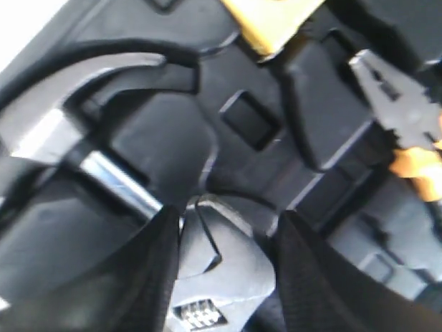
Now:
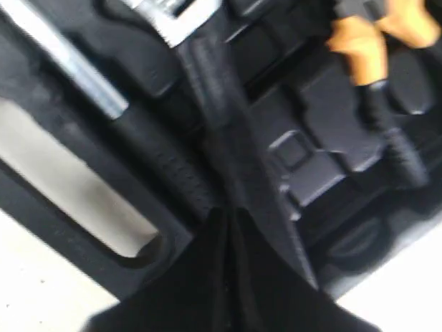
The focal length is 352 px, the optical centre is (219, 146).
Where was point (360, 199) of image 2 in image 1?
[441, 299]
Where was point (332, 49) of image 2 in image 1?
[400, 176]
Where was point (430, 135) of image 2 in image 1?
out of view
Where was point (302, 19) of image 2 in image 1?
[365, 150]
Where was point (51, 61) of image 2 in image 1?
hidden
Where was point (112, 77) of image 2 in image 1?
hidden
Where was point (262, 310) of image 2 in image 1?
on the gripper
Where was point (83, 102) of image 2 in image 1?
hidden
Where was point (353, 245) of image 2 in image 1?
out of view
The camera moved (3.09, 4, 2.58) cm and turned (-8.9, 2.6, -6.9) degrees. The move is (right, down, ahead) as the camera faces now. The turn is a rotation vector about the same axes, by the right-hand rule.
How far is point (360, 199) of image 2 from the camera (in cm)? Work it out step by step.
Same point in image 1: (441, 299)
Lens distortion: small
Corrected for the turn = (441, 299) rotated by (8.9, -2.6, 6.9) degrees = (393, 257)
Shift in y = 257 - 199 = 58 px
Pixels from centre = 257 - 146 = 111 px
Depth = (focal length · move down - pixels from centre · move ahead) / shift = (352 · 4 - 111 · 2.58) / 58 = (1408 - 286.38) / 58 = 1121.62 / 58 = 19.3 cm
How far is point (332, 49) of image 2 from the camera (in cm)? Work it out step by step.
Same point in image 1: (400, 176)
Lens distortion: small
Corrected for the turn = (400, 176) rotated by (8.9, -2.6, 6.9) degrees = (378, 141)
Shift in y = 141 - 49 = 92 px
Pixels from centre = 141 - 146 = -5 px
Depth = (focal length · move down - pixels from centre · move ahead) / shift = (352 · 4 - (-5) · 2.58) / 92 = (1408 - (-12.9)) / 92 = 1420.9 / 92 = 15.4 cm
